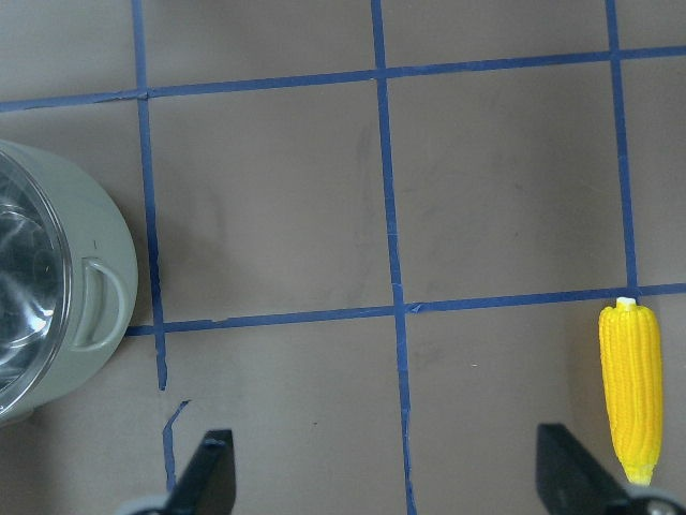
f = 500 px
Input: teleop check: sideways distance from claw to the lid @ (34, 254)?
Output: That's 29.2 centimetres to the left.
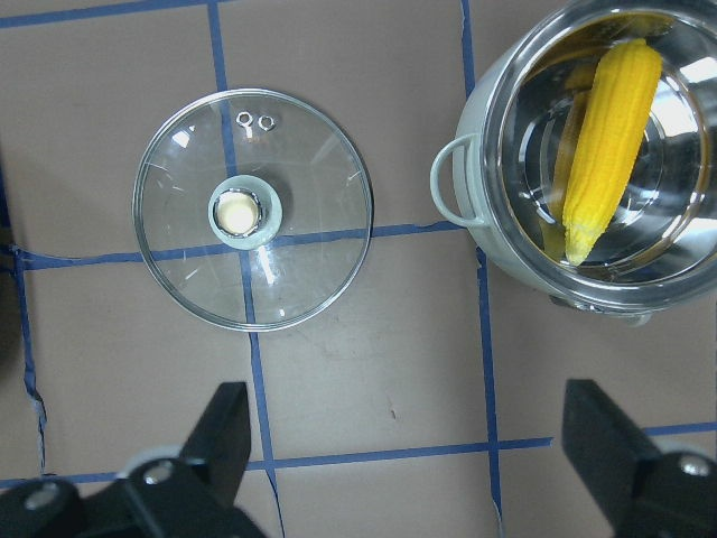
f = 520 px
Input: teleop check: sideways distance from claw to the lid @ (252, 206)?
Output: That's 11.9 centimetres to the left.
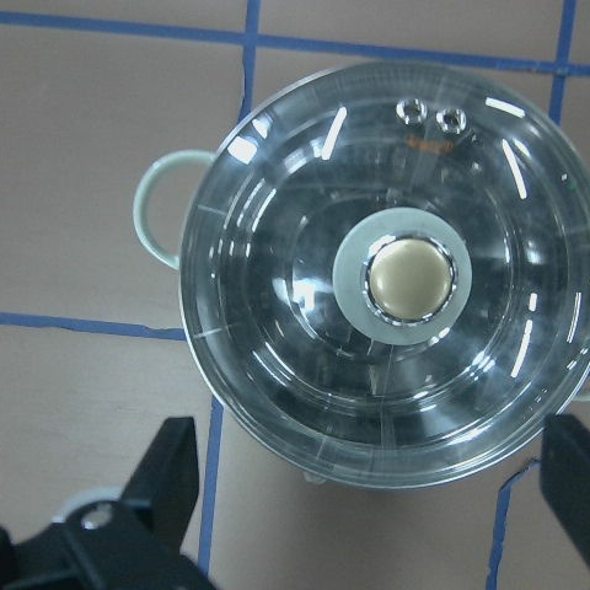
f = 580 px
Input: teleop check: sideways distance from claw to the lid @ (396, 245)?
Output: That's 1.8 centimetres to the right.
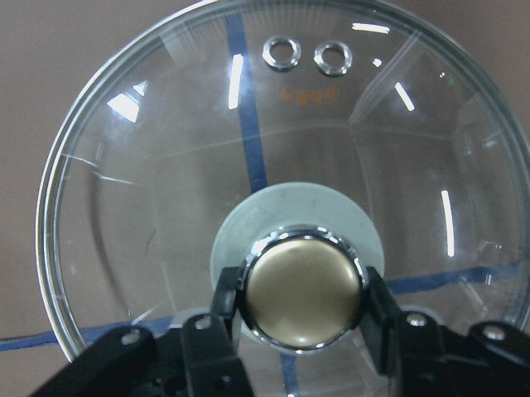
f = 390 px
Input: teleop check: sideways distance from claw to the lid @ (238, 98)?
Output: That's 3.2 centimetres to the left.
